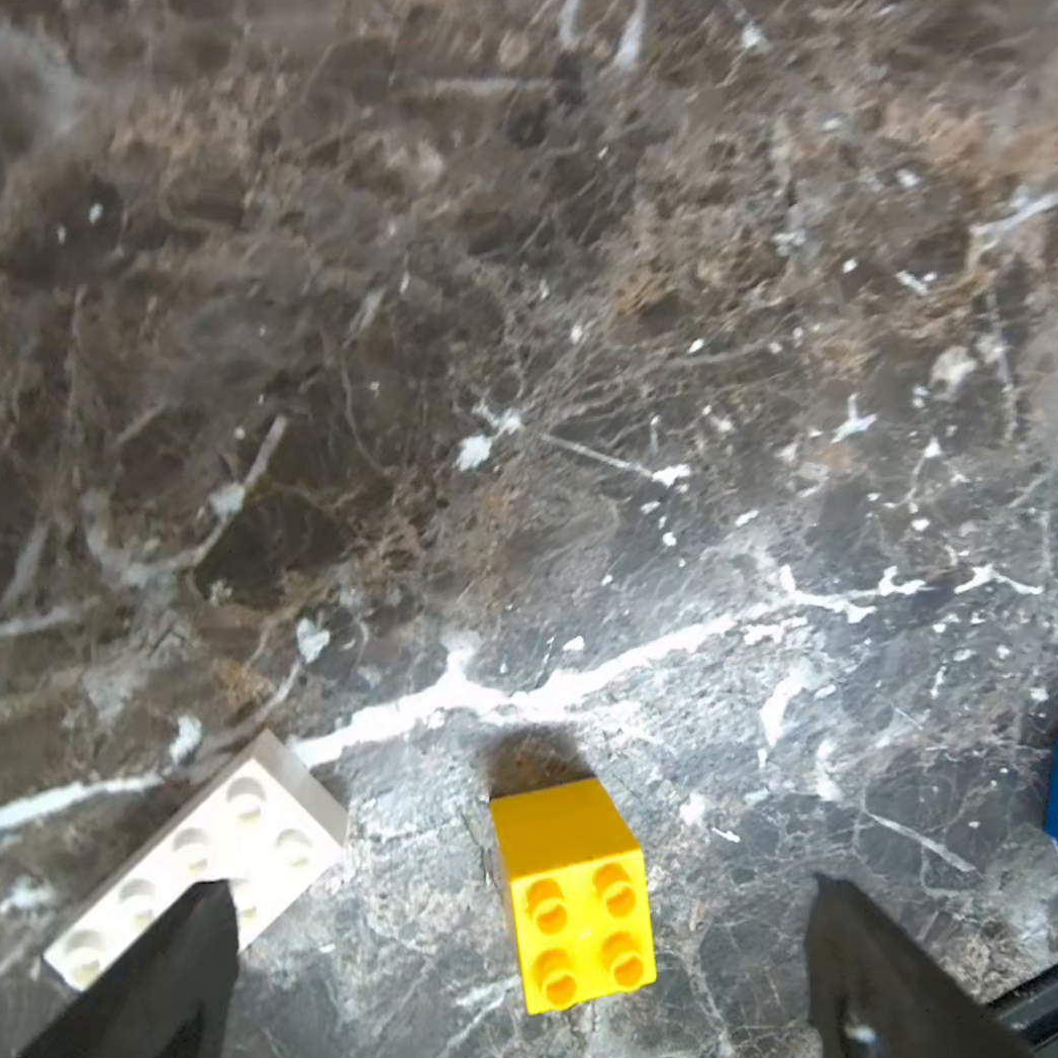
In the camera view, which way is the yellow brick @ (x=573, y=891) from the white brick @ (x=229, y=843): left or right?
right
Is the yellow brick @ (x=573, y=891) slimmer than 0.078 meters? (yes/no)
yes
